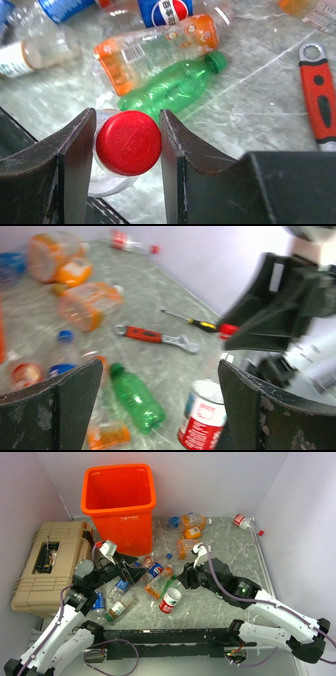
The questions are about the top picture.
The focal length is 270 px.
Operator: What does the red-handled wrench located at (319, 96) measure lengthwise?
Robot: 13.4 centimeters.
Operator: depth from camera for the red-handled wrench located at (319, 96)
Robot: 33.7 centimeters.
